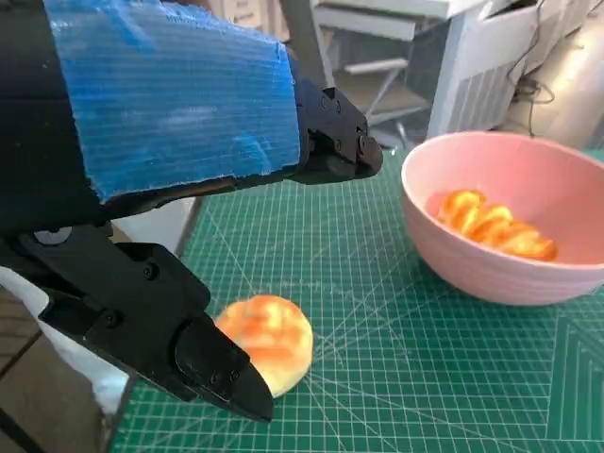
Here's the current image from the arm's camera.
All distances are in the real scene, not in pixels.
distance from pixel [216, 252] to pixel [312, 228]:
0.11 m
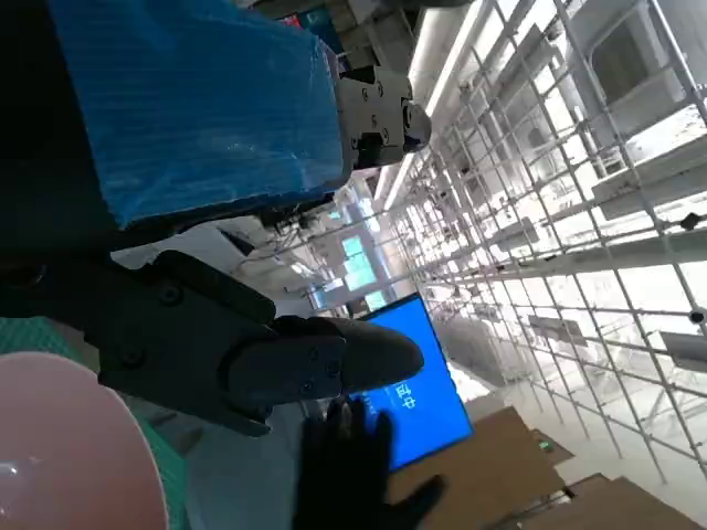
distance from pixel [657, 243] to pixel [663, 49]:
1.25 m
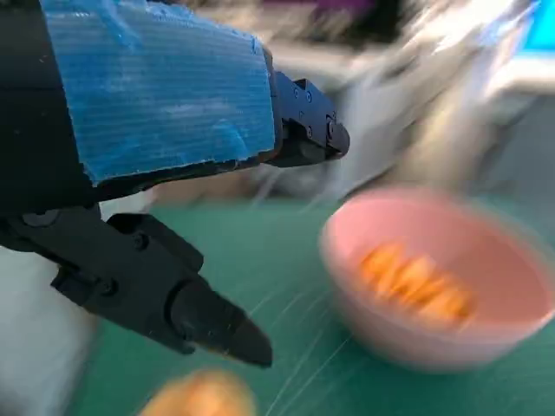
distance from pixel [92, 324] to pixel [166, 333]:
0.30 m
